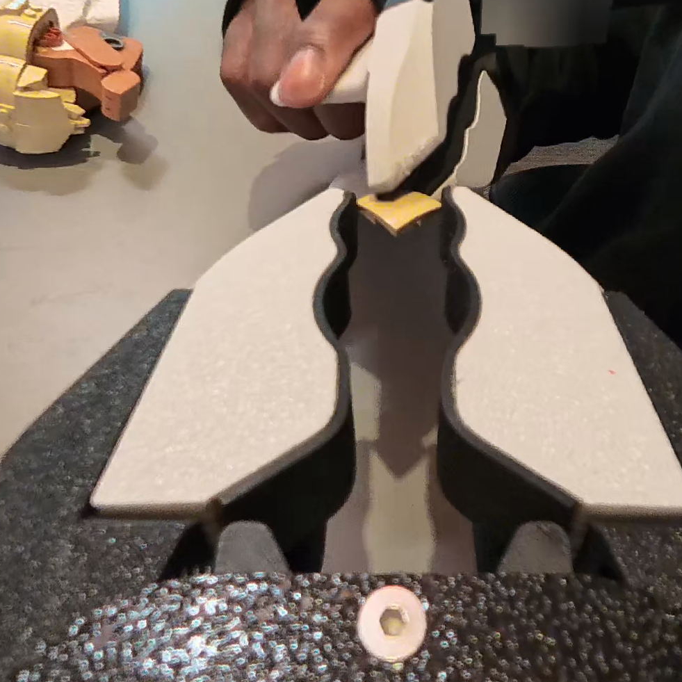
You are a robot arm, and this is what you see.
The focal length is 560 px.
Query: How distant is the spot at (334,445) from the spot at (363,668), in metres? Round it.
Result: 0.03 m
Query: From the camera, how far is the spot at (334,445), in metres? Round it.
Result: 0.07 m
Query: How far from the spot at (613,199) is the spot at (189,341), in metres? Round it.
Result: 0.28 m
